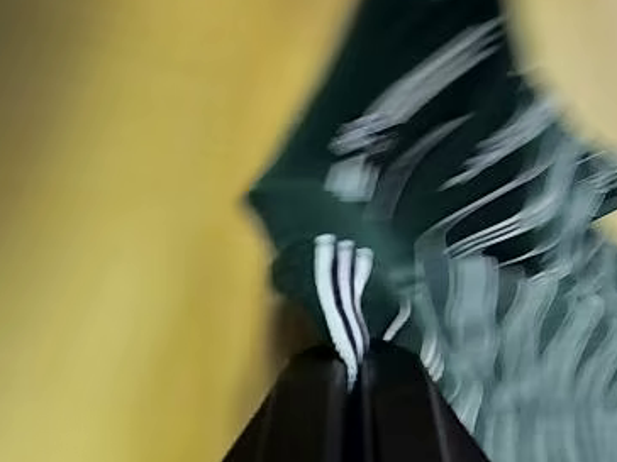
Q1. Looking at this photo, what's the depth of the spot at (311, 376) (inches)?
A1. Roughly 2.9 in

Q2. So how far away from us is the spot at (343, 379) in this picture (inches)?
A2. Roughly 3.0 in

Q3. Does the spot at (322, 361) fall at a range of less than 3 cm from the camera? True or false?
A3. False

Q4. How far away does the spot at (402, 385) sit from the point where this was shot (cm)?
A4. Roughly 7.3 cm

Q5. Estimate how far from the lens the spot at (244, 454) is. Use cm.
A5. Roughly 6.3 cm

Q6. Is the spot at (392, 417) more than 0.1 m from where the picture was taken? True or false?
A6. False

